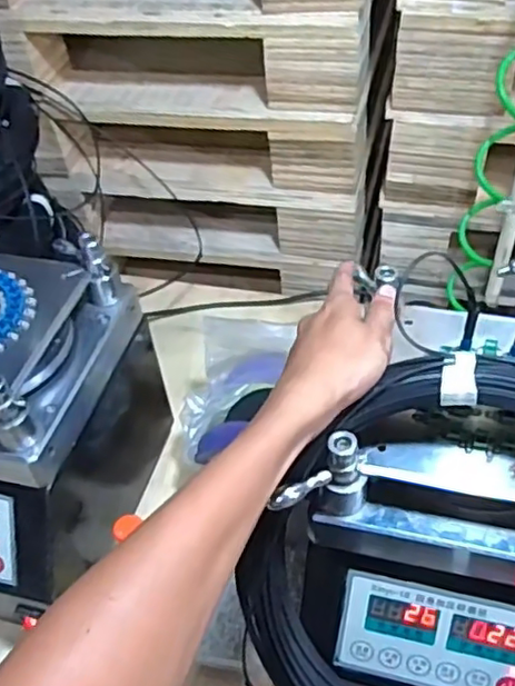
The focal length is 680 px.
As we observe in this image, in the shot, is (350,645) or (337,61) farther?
(337,61)

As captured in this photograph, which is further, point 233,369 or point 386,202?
point 386,202

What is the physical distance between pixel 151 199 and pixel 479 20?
21.95 inches

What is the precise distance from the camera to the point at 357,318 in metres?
0.466

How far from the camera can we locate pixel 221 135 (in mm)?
1108

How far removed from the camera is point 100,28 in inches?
38.00

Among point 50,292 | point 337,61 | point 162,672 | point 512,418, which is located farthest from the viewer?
point 337,61

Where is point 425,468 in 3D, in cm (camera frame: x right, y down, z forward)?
(11.6, 8.7, 46.1)

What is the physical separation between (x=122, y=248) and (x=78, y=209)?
115 mm

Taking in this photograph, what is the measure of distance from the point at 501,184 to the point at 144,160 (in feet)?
1.763

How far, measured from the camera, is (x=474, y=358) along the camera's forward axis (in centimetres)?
43.6

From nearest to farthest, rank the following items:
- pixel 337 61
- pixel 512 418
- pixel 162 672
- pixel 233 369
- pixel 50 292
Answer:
1. pixel 162 672
2. pixel 512 418
3. pixel 50 292
4. pixel 233 369
5. pixel 337 61

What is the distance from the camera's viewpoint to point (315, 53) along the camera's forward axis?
89.3 centimetres

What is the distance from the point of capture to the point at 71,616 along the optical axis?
28.8 cm

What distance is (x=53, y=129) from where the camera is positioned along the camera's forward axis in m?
1.054

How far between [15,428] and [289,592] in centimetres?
24.9

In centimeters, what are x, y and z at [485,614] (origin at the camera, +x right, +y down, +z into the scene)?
(16.7, 19.9, 47.8)

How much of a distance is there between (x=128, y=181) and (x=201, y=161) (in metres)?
0.120

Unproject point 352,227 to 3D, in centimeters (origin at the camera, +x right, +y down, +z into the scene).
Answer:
(14.8, -17.4, 108.9)

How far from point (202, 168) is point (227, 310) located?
27.6 centimetres

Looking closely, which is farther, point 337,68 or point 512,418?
point 337,68

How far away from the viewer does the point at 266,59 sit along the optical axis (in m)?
0.908

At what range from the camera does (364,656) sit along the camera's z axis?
0.507 meters
